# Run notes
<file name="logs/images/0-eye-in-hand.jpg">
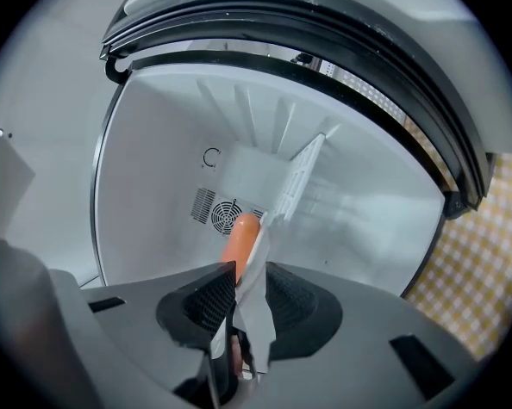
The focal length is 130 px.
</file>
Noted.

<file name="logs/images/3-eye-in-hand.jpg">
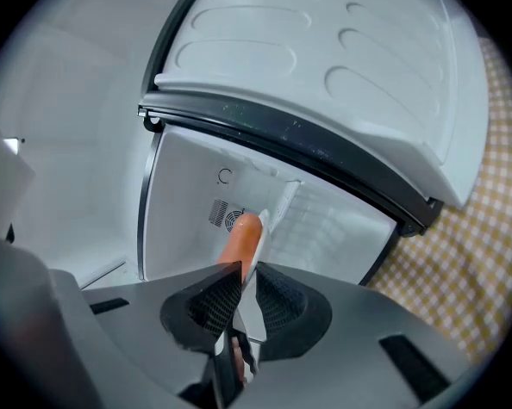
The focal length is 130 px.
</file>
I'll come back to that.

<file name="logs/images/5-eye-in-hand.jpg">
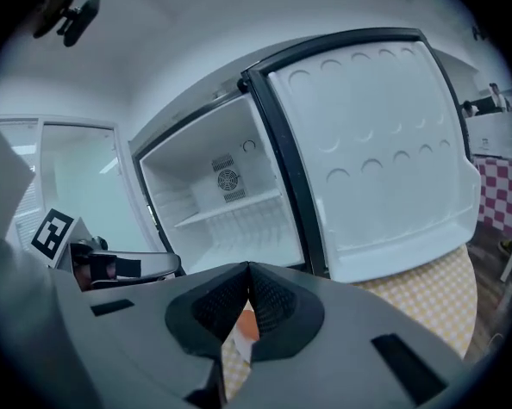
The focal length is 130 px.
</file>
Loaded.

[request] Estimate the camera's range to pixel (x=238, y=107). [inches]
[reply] 10.2
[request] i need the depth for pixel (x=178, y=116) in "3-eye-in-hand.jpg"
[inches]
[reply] 4.7
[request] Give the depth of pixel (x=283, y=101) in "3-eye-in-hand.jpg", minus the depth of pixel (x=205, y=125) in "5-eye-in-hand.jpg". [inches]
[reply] -7.8
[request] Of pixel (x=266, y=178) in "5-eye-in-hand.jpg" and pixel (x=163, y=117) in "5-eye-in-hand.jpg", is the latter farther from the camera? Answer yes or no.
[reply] yes
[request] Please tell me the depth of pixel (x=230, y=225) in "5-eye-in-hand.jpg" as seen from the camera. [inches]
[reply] 21.2
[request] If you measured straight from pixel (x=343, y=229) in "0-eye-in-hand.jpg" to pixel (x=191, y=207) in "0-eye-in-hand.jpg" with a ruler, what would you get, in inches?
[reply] 14.4
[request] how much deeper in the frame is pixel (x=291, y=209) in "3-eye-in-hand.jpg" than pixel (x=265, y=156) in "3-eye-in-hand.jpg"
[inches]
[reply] 8.4
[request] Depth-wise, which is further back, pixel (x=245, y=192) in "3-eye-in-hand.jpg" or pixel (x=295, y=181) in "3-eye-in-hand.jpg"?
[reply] pixel (x=245, y=192) in "3-eye-in-hand.jpg"
